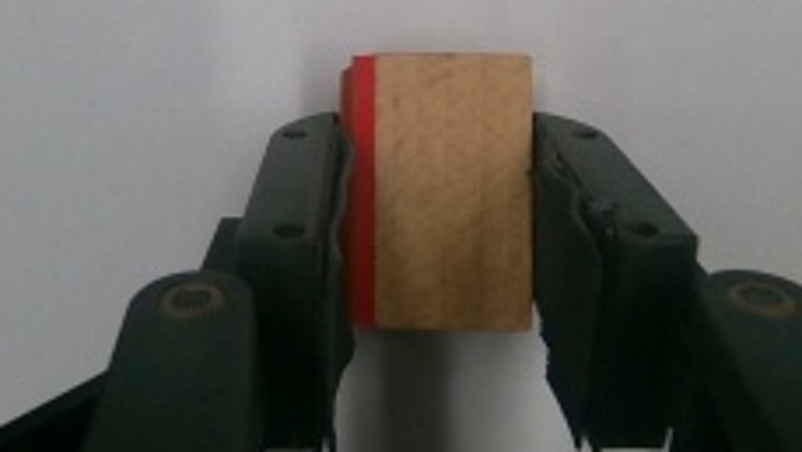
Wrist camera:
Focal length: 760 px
> Measure the width of the small wooden block from the image. Use mm.
19 mm
> How far is the small wooden block from me, looking through this camera? Use mm.
82 mm
> From end to end, how long is the small wooden block? Use mm.
30 mm
